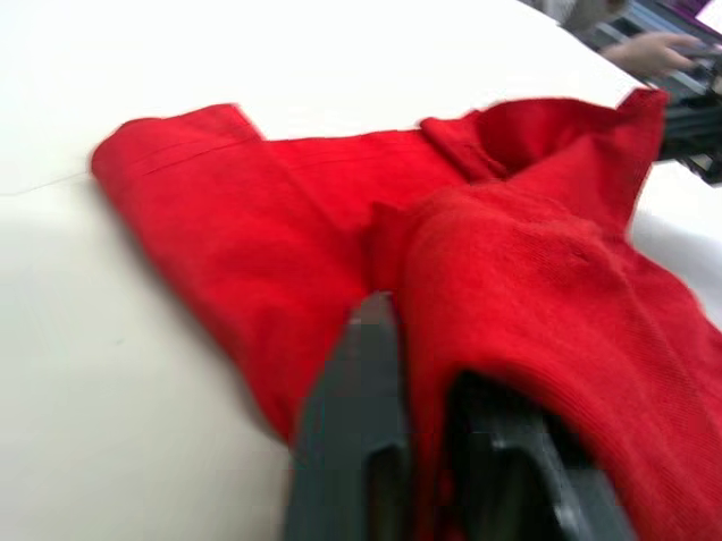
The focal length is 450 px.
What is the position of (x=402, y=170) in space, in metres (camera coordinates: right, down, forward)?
(0.017, -0.042, 0.189)

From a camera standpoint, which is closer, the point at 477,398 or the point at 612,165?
the point at 477,398

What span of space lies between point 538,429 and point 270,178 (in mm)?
110

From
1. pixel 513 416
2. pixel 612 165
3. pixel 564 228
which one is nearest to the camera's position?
pixel 513 416

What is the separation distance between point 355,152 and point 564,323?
13.3 centimetres

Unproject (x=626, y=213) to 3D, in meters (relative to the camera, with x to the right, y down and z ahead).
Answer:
(0.120, -0.026, 0.201)

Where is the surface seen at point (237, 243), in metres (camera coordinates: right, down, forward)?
(-0.032, -0.007, 0.114)

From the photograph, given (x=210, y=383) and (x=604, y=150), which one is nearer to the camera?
(x=210, y=383)

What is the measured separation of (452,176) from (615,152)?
2.92 inches

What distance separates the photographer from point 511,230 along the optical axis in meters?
0.07

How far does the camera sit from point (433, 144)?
0.22 m

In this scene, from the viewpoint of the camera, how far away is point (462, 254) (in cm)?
7.0

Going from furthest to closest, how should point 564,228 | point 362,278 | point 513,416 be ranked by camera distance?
point 362,278 → point 564,228 → point 513,416

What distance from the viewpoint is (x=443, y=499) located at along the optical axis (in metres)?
0.06

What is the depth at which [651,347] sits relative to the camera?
3.18 inches

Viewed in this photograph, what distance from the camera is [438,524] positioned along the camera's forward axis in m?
0.06

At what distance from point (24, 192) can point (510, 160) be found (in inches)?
7.99

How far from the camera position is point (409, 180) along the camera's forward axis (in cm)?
18.5

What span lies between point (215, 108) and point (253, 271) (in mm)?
82

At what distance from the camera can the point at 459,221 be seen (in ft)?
0.25

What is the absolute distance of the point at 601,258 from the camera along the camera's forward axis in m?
0.08

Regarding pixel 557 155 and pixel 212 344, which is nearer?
pixel 212 344

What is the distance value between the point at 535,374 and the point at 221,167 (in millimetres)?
112
